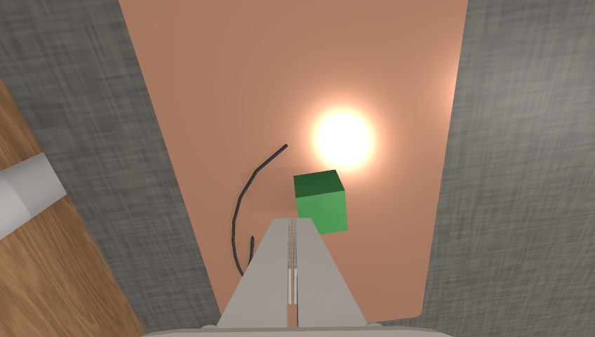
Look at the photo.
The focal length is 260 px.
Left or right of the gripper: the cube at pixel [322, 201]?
right
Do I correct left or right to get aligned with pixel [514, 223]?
right
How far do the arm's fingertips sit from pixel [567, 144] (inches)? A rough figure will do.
12 in
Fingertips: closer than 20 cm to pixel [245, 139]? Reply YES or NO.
YES
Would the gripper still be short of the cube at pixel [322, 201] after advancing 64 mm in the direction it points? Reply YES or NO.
YES
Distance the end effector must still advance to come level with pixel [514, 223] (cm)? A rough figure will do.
14 cm
